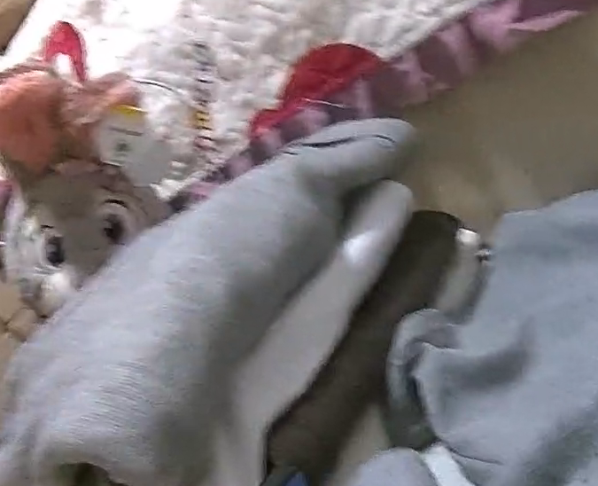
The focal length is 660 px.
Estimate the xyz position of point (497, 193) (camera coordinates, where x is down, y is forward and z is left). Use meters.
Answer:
(-0.051, 0.624, -0.193)

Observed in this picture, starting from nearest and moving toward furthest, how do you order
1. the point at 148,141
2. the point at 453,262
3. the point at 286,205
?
the point at 286,205
the point at 453,262
the point at 148,141

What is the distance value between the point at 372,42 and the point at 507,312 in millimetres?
287

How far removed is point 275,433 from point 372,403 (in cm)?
7.8

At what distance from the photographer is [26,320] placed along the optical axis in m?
0.984

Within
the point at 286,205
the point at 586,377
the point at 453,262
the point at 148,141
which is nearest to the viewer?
the point at 586,377

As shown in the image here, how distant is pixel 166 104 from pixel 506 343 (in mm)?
570

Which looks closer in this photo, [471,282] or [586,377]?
[586,377]

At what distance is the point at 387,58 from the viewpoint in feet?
1.976

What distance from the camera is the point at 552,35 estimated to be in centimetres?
51.1

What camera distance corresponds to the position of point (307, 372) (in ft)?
1.266

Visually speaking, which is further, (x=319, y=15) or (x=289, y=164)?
(x=319, y=15)

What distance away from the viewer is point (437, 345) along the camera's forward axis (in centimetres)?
43.6

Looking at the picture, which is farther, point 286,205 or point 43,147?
point 43,147

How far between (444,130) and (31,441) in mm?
456

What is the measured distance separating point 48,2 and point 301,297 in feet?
2.694

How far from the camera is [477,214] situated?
0.647 meters

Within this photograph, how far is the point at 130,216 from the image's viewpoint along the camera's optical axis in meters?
0.815

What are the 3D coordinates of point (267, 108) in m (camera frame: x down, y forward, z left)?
(-0.150, 0.724, 0.037)

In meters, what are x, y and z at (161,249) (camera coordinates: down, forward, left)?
(0.003, 0.424, 0.090)

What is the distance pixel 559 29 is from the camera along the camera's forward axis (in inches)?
19.87

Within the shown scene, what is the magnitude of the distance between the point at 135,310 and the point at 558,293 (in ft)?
0.993

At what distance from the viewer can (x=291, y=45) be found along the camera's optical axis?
664mm
